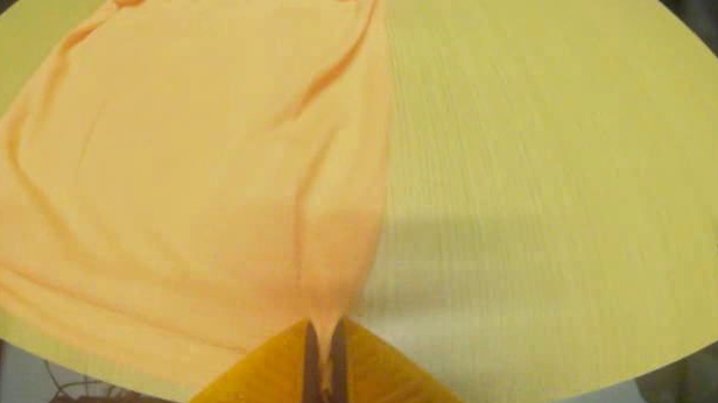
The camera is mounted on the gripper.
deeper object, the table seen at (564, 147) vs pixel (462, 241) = The table seen at (564, 147).
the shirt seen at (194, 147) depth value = 7.6 inches.
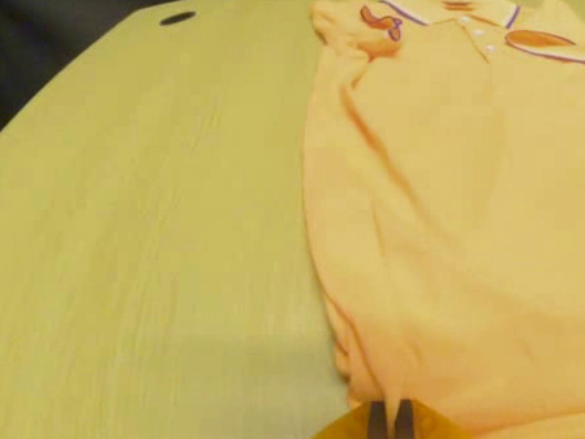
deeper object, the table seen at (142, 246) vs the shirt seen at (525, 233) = The table.
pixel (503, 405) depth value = 5.3 inches.
